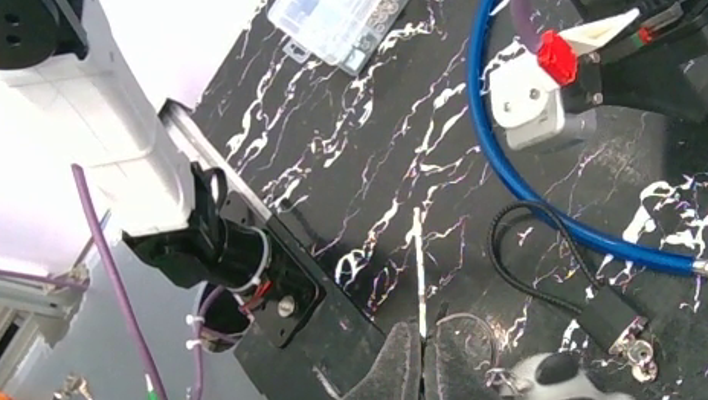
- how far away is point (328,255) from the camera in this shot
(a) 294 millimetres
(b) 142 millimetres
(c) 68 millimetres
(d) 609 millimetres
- d
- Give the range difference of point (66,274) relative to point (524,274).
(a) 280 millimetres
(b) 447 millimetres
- b
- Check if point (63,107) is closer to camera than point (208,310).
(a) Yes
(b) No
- a
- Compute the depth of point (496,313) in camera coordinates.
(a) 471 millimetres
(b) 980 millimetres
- a
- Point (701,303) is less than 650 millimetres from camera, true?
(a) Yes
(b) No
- a
